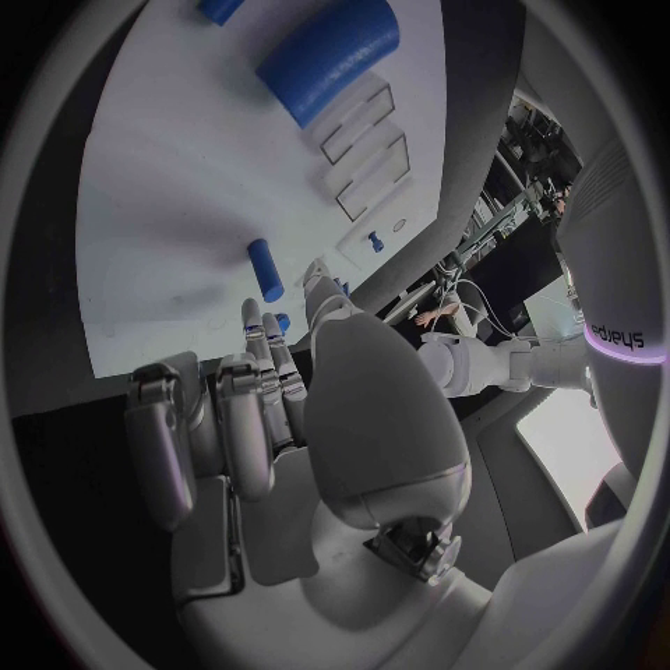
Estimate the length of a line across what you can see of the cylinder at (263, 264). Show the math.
Actual size ≈ 4.2 cm
Edges: (255, 242), (276, 299)
Apparent size = √((276 - 255)² + (299 - 242)²) = 61 px
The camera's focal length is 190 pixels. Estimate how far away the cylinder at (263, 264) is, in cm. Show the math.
Distance from the camera = focal length · actual size / apparent size = 190 · 4.2 / 61 = 13.1 cm
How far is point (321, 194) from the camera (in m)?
0.142
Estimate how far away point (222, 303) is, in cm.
17.5
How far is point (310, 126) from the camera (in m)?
0.088
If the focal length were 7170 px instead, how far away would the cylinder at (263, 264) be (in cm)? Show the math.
Distance from the camera = focal length · actual size / apparent size = 7170 · 4.2 / 61 = 493.7 cm
